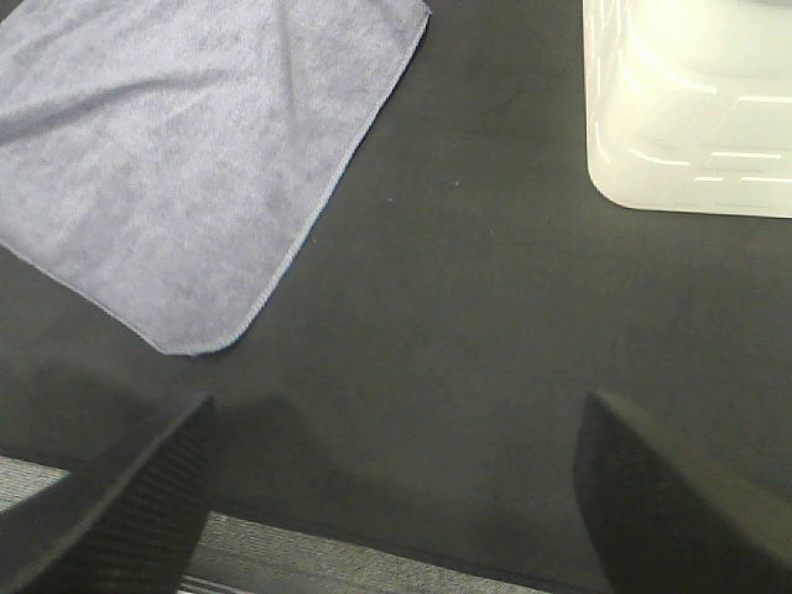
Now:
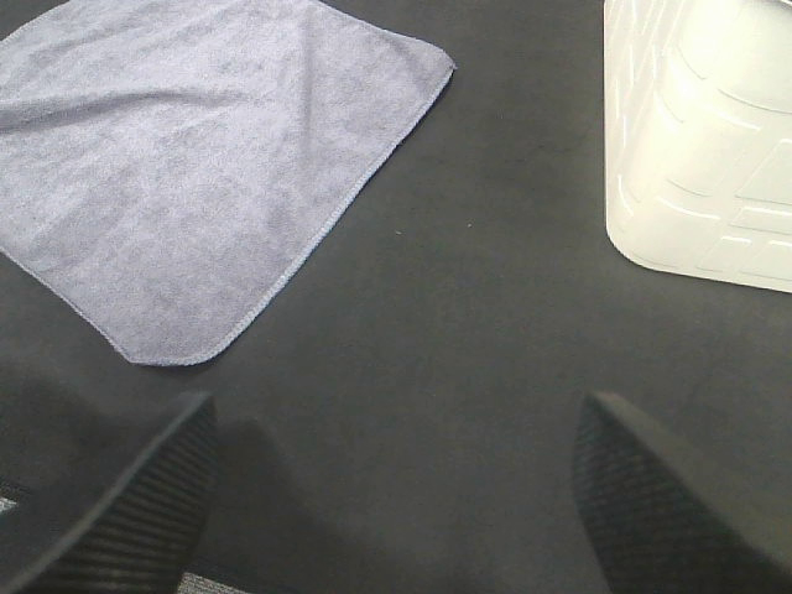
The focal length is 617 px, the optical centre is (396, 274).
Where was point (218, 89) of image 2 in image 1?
[199, 70]
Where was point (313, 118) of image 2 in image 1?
[296, 88]
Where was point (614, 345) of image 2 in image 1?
[599, 288]
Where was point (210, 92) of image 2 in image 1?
[193, 74]
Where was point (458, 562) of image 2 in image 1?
[469, 497]
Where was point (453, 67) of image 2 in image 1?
[429, 12]
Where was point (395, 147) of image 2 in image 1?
[379, 110]
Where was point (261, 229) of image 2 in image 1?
[262, 211]
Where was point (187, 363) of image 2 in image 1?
[212, 348]
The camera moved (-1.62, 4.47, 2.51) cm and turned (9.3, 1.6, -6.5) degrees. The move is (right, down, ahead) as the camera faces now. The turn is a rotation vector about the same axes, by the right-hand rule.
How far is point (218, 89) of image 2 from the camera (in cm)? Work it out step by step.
Match in image 1: (199, 70)
Lens distortion: small
Corrected for the turn = (199, 70) rotated by (-9.3, -1.6, 6.5) degrees = (207, 154)
Shift in y = 154 - 89 = 65 px
Pixels from centre = 154 - 274 = -120 px
Depth = (focal length * move down - pixels from centre * move ahead) / shift = (617 * 4.47 - (-120) * 2.51) / 65 = (2757.99 - (-301.2)) / 65 = 3059.19 / 65 = 47.1 cm
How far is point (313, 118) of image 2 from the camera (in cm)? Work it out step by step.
Match in image 1: (296, 88)
Lens distortion: small
Corrected for the turn = (296, 88) rotated by (-9.3, -1.6, 6.5) degrees = (298, 182)
Shift in y = 182 - 118 = 64 px
Pixels from centre = 182 - 274 = -92 px
Depth = (focal length * move down - pixels from centre * move ahead) / shift = (617 * 4.47 - (-92) * 2.51) / 64 = (2757.99 - (-230.92)) / 64 = 2988.91 / 64 = 46.7 cm
